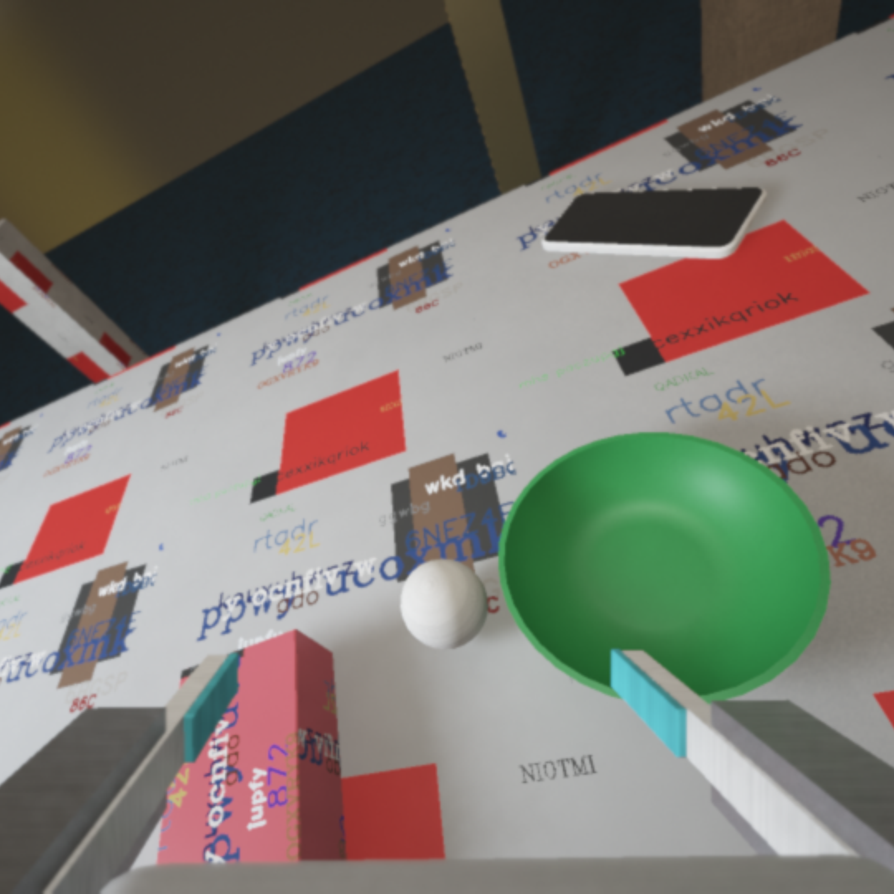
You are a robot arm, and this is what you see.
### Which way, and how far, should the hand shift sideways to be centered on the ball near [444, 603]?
Around 16mm to the right.

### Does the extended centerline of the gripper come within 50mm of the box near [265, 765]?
No.

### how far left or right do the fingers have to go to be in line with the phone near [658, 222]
Just about 186mm to the right.

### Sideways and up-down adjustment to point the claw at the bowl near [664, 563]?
You'd go 119mm to the right and 6mm up.

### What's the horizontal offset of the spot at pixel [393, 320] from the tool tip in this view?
About 5mm to the left, I think.

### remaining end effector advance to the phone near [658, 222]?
242mm.

